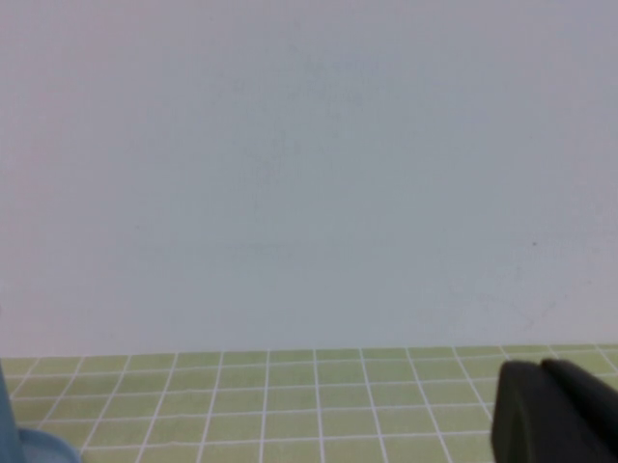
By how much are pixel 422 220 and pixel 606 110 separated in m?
0.185

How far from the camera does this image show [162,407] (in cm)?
51.5

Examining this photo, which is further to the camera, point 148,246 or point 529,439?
point 148,246

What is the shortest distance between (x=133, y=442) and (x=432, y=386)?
264 millimetres

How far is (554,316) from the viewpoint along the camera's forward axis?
59.1 cm

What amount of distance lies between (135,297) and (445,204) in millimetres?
314

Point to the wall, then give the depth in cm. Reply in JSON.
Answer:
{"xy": [309, 174], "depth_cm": 53.6}

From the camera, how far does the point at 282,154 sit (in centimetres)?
52.9

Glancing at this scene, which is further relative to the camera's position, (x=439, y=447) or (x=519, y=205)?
(x=519, y=205)

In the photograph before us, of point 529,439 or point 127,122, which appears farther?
point 127,122

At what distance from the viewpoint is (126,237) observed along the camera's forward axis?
55.6 centimetres

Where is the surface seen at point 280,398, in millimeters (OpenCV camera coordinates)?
(-19, 143, 523)

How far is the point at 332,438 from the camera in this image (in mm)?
472

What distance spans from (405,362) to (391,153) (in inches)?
8.07

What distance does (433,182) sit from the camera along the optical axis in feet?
1.773

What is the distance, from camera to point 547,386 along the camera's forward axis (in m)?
0.100

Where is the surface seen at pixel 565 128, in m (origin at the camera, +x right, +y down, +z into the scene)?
(0.235, -0.099, 0.525)

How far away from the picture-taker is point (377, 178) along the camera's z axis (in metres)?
0.539
